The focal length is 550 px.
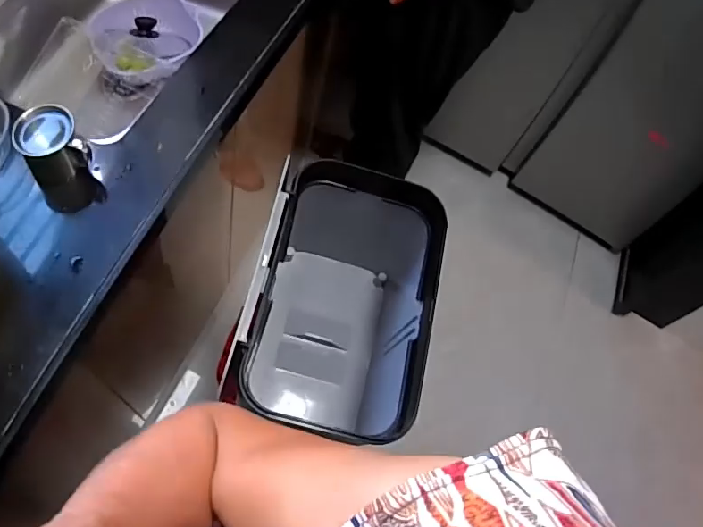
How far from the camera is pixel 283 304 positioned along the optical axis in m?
0.863

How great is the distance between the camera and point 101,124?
2.765ft

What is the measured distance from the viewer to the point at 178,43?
92.5 cm

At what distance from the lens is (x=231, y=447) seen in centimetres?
29.5

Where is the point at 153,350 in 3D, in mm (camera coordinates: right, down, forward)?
(-435, 195, 1155)

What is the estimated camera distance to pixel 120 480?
0.230 m

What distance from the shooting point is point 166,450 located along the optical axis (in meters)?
0.264

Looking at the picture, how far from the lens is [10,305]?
0.515 m

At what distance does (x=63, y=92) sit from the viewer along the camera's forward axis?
863 millimetres

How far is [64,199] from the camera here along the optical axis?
616 mm
